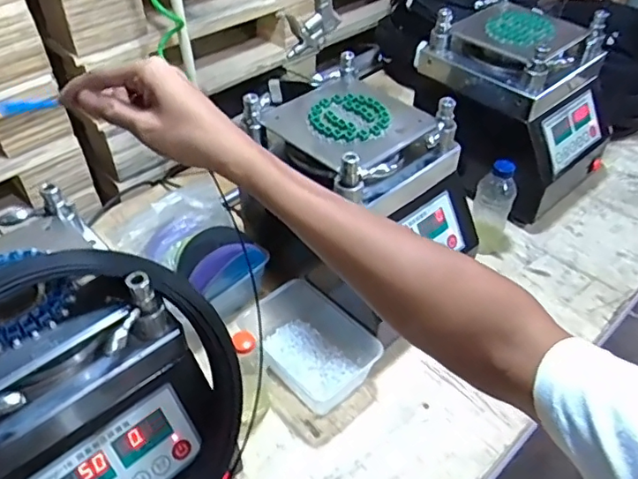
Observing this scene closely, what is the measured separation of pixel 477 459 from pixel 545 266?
38.0 centimetres

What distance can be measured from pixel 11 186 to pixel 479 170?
91.3 centimetres

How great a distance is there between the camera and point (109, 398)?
0.496 meters

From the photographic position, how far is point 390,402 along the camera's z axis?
0.729 m

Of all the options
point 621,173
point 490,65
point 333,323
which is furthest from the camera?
point 621,173

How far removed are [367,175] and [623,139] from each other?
0.829 meters

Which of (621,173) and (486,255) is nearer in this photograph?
(486,255)

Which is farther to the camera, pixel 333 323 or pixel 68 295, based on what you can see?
pixel 333 323

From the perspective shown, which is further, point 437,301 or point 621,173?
point 621,173

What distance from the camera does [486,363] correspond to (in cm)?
38.1

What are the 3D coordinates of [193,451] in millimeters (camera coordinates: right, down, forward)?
(-126, 213, 545)

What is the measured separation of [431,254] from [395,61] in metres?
1.010

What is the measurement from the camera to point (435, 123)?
27.53 inches

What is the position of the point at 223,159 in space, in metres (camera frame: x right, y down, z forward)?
(-0.072, -0.061, 0.415)

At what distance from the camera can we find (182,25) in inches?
37.65

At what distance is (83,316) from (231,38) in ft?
3.325

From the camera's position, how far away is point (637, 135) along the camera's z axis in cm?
119.2

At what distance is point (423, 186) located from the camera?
0.761 m

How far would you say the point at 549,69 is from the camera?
0.842 meters

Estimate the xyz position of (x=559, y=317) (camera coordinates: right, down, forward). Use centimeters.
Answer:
(36.8, 11.9, 83.6)

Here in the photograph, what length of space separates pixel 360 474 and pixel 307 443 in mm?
75

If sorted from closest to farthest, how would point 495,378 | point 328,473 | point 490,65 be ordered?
point 495,378 < point 328,473 < point 490,65

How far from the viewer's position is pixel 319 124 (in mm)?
700
